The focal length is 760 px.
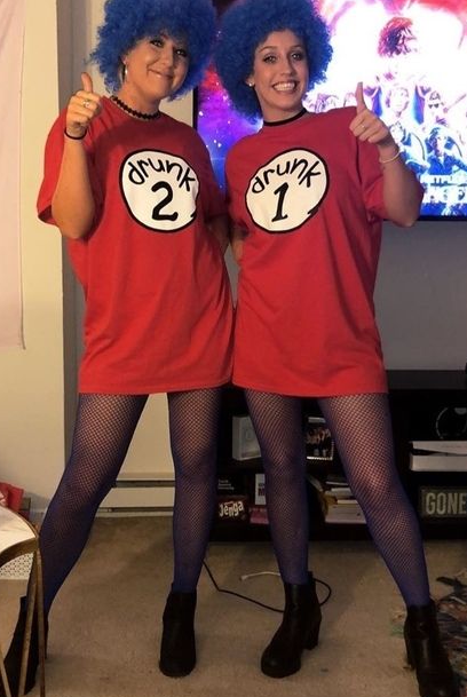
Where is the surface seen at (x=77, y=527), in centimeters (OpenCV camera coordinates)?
(-32, 36, 157)

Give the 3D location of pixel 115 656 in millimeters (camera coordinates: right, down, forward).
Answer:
(-263, 681, 1715)

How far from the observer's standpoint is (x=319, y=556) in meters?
2.29

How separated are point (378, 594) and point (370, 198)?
1079 mm

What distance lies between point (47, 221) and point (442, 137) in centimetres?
139

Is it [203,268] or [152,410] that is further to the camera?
[152,410]

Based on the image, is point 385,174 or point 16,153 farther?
point 16,153

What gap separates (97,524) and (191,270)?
50.7 inches

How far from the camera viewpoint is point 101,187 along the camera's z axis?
151 cm

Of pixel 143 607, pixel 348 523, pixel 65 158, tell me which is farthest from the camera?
pixel 348 523

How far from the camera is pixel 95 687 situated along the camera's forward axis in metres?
1.60

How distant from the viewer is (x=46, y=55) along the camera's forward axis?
227cm

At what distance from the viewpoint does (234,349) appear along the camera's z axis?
1625 mm

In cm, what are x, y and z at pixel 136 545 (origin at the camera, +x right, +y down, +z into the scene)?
(-30, 60, 236)

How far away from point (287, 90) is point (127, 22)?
362 mm

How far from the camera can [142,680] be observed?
1623mm

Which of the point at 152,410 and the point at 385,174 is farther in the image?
the point at 152,410

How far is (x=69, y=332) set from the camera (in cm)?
254

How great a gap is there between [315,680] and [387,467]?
0.49 m

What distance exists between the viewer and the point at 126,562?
2224mm

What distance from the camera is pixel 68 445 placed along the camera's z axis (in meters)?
2.52

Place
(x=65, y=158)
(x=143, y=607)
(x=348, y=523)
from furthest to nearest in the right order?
1. (x=348, y=523)
2. (x=143, y=607)
3. (x=65, y=158)

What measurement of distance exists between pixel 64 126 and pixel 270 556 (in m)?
1.40
